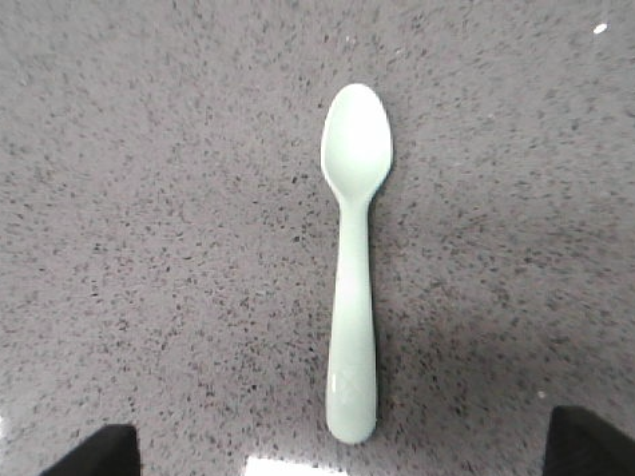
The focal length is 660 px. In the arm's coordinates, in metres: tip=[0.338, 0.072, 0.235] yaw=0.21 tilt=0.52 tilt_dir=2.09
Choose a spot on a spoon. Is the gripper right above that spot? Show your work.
Spoon: at (356, 137)
Where the gripper would land: (398, 406)
Error right in the picture ≈ -0.019 m
Error up in the picture ≈ 0.121 m
Picture right, in the arm's axes = (cos(yaw), sin(yaw)) = (cos(0.21), sin(0.21)) = (0.978, 0.208)
Picture up, in the arm's axes = (-sin(yaw), cos(yaw)) = (-0.208, 0.978)
Move = error right × picture right + error up × picture up = -0.019 × (0.978, 0.208) + 0.121 × (-0.208, 0.978) = (-0.044, 0.114) m
Goal = tip + move = (0.338, 0.072) + (-0.044, 0.114) = (0.294, 0.186) m
Distance to move = √((-0.044)² + 0.114²) = 0.122 m
Lined up (within 0.02 m)? 0.122 ≥ 0.02, so no
